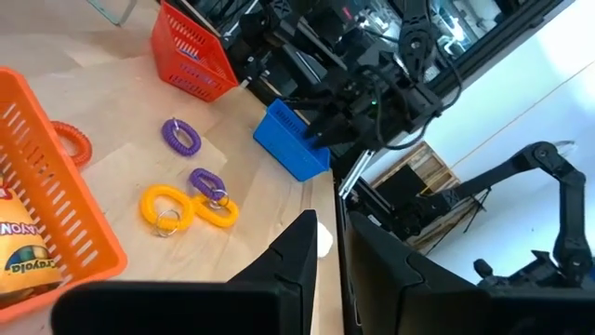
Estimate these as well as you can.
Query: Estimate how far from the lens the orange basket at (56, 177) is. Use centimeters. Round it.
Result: 19 cm.
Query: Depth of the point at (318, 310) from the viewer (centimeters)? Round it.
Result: 41 cm.
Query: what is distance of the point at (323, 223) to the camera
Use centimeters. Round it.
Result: 61 cm.
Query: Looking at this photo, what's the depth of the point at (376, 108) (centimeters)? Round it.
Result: 56 cm.
